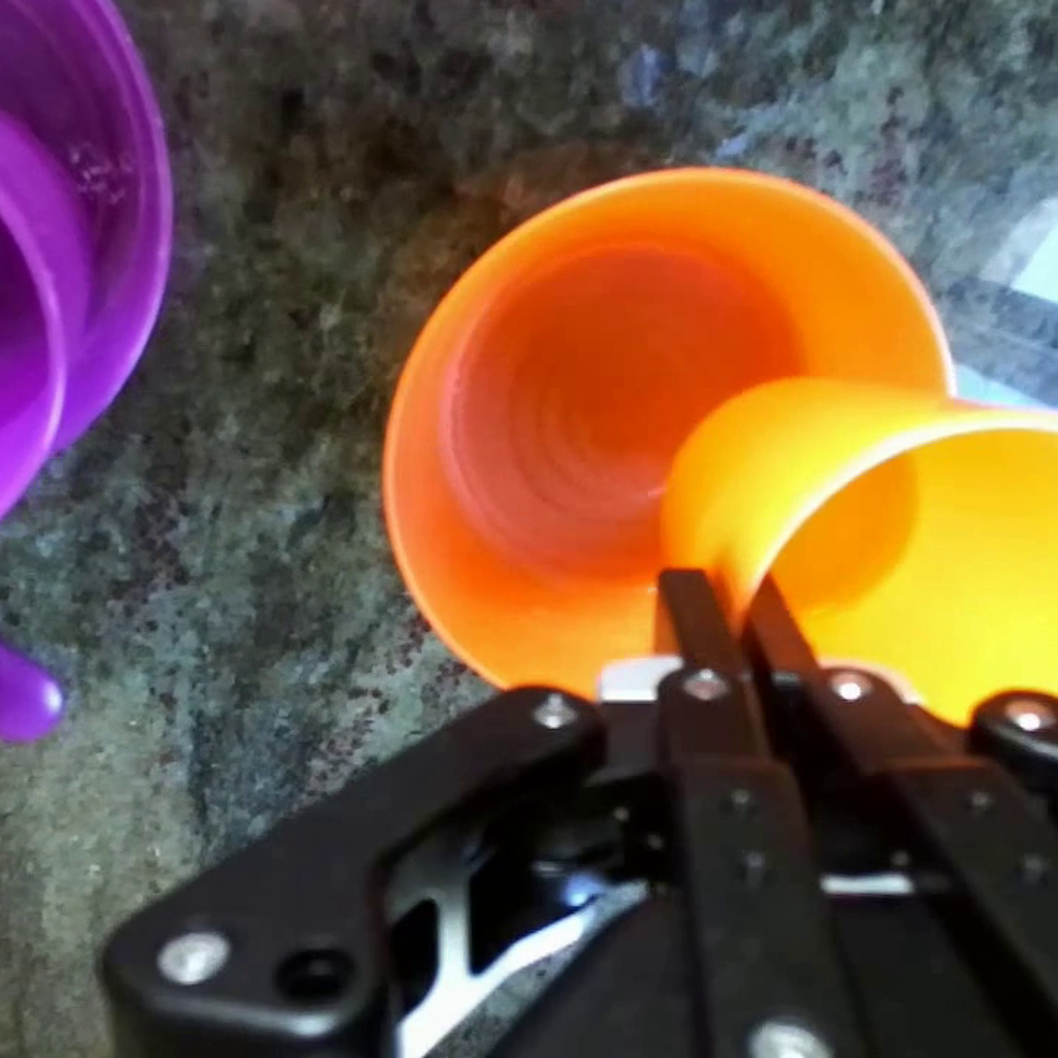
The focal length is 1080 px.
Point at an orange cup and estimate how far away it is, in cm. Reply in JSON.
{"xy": [692, 284], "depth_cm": 24.9}
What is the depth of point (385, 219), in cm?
23.8
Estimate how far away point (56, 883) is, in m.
0.290
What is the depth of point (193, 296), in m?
0.238
